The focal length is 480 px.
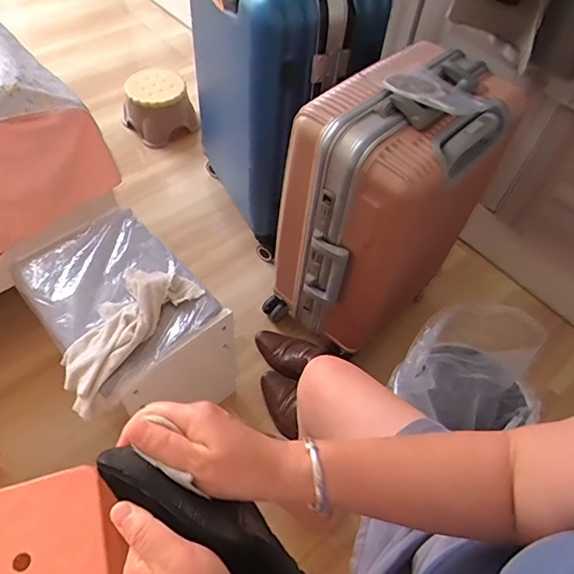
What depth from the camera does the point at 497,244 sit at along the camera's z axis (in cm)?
136.0

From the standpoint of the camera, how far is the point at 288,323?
48.02 inches

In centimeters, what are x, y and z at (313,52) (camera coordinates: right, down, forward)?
(5.1, -45.3, 93.3)

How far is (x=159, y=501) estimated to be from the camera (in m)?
0.30

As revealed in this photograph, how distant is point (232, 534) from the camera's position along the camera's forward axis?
320 mm

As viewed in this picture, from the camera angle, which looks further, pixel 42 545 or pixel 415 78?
pixel 415 78

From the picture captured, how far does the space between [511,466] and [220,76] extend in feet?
3.47

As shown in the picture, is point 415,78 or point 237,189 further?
point 237,189

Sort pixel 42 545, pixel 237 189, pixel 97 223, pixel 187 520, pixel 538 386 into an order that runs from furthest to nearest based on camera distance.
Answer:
1. pixel 237 189
2. pixel 538 386
3. pixel 97 223
4. pixel 42 545
5. pixel 187 520

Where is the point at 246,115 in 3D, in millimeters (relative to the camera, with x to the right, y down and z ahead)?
(-90, -382, 1073)

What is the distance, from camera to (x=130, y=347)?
0.74m

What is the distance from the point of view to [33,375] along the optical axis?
1.01 meters

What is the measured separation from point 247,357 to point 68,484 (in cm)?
49.1

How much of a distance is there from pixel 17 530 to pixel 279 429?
0.53 m

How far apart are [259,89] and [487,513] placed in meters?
0.89

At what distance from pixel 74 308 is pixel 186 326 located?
18.9 centimetres

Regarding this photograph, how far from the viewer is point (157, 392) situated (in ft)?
3.56

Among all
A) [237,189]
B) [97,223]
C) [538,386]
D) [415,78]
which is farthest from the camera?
[237,189]

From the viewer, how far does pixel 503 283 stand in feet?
4.52

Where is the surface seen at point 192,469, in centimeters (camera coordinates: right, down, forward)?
(-6.2, 12.0, 31.7)

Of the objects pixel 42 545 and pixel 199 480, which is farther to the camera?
pixel 42 545

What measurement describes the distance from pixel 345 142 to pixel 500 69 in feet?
2.45

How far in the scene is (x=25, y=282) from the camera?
0.82 metres
